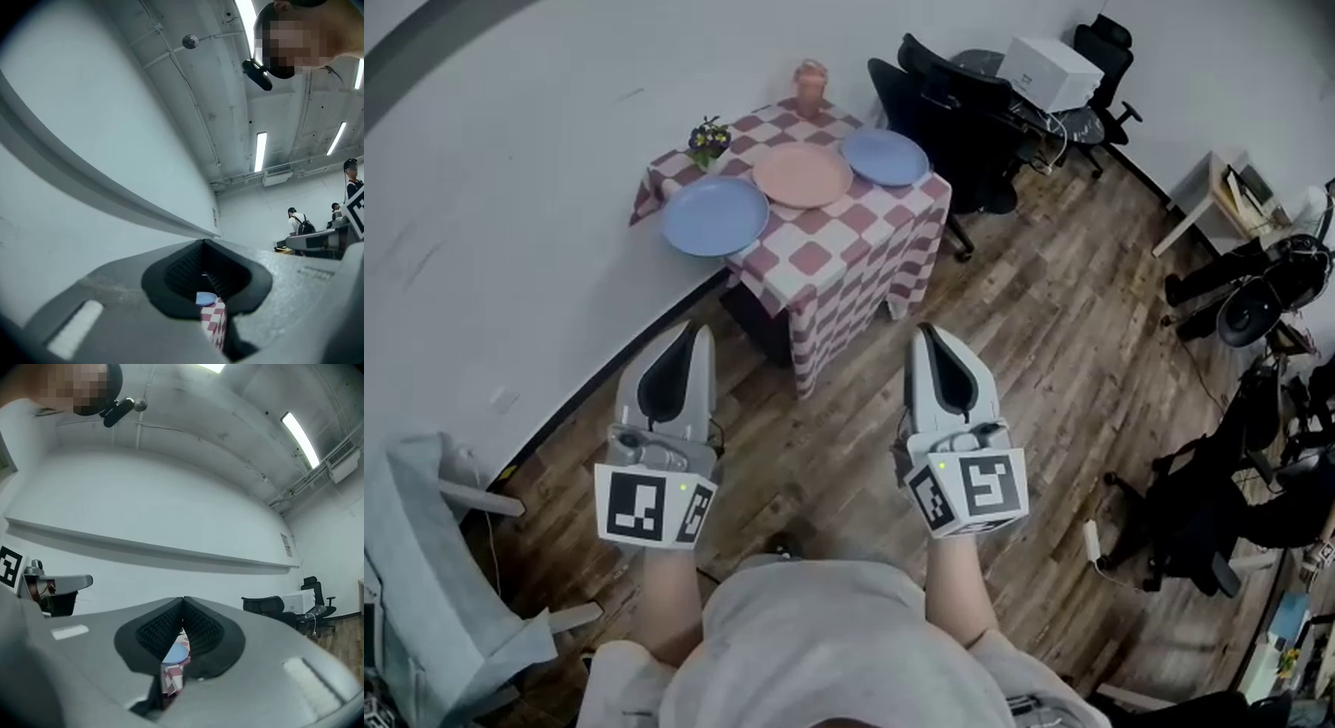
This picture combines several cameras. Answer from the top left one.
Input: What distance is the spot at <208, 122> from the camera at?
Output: roughly 2.00 metres
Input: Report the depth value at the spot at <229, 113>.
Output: roughly 1.79 metres
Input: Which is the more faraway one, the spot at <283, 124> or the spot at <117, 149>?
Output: the spot at <283, 124>
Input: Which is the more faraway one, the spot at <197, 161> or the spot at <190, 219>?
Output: the spot at <197, 161>
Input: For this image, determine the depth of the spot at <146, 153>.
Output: roughly 0.94 metres
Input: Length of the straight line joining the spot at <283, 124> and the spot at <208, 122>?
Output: roughly 1.99 metres
